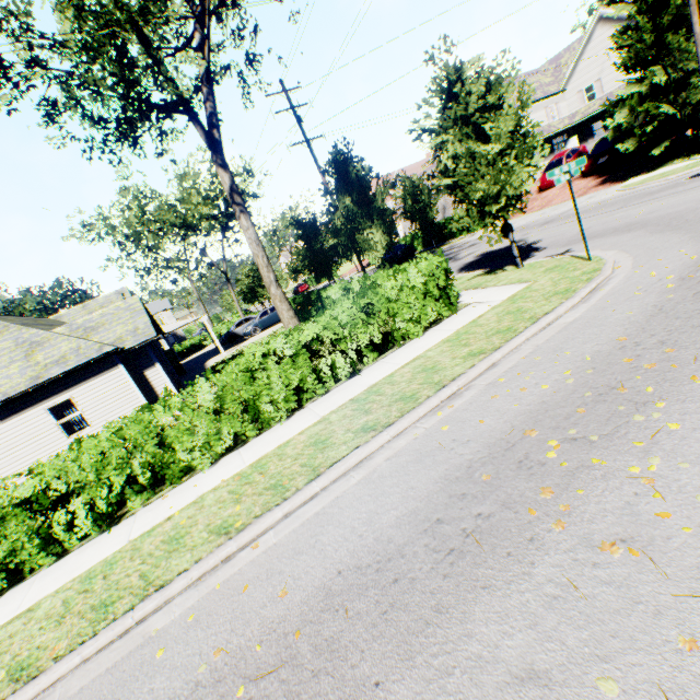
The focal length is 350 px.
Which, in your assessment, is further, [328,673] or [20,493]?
[20,493]

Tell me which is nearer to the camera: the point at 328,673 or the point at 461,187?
the point at 328,673

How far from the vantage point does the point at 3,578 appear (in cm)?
678

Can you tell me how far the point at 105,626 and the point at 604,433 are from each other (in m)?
6.36

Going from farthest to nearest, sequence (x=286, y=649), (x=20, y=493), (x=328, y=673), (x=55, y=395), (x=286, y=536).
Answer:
(x=55, y=395)
(x=20, y=493)
(x=286, y=536)
(x=286, y=649)
(x=328, y=673)

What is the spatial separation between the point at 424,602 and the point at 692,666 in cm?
170

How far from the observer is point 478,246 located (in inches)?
818

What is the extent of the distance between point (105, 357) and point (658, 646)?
55.4 ft

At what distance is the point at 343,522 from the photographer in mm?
4359

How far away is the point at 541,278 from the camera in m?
9.52

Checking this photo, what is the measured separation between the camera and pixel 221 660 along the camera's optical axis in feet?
11.0

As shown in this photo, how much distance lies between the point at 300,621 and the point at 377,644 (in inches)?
35.0

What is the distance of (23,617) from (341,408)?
19.5 feet

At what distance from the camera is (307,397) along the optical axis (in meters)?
8.53

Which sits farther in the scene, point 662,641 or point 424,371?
point 424,371

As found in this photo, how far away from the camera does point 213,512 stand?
18.8 feet

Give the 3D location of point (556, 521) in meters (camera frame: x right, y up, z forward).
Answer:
(1.86, -1.54, 3.15)

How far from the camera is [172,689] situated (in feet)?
10.8

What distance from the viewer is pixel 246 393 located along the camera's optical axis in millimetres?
7797

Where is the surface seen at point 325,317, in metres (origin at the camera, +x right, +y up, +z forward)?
(-0.60, 0.79, 8.58)

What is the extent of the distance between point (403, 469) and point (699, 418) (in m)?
3.20

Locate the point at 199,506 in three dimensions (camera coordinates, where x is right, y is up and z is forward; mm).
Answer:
(-2627, -2741, 6113)

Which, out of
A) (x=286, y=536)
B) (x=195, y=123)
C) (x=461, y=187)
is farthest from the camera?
(x=195, y=123)
